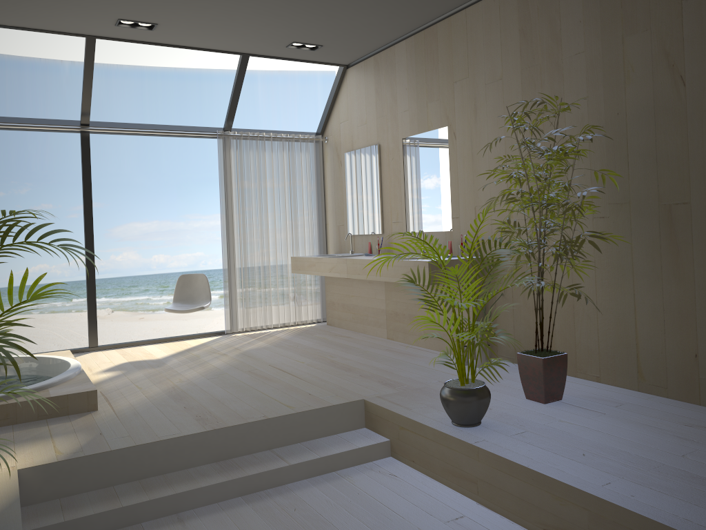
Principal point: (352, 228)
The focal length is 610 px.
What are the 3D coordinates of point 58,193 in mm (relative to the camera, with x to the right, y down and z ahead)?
(-7186, -847, 14881)

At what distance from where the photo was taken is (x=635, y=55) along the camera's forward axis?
3.54m

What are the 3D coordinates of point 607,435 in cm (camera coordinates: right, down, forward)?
(120, 98, 287)

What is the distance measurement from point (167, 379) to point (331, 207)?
2.96 metres

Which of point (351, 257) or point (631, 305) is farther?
point (351, 257)

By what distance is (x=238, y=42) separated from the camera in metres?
5.49

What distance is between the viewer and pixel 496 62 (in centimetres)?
452

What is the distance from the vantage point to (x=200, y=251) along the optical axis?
16.2 metres

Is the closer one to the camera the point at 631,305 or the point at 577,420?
the point at 577,420

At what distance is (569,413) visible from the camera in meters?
3.24

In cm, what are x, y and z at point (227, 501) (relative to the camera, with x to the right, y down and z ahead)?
(-60, 132, 295)

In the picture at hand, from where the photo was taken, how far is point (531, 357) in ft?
11.3

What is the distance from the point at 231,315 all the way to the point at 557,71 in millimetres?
3956

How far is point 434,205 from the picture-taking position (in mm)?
5212

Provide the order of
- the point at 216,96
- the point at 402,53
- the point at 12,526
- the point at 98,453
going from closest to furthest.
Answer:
the point at 12,526 < the point at 98,453 < the point at 402,53 < the point at 216,96

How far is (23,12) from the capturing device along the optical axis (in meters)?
4.57

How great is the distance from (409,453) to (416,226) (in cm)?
250

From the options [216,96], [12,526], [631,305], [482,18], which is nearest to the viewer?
[12,526]

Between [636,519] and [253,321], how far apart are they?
4.73m

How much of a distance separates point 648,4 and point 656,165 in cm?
92

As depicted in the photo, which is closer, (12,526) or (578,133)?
(12,526)

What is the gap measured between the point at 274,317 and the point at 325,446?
322cm

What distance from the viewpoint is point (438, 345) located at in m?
5.01
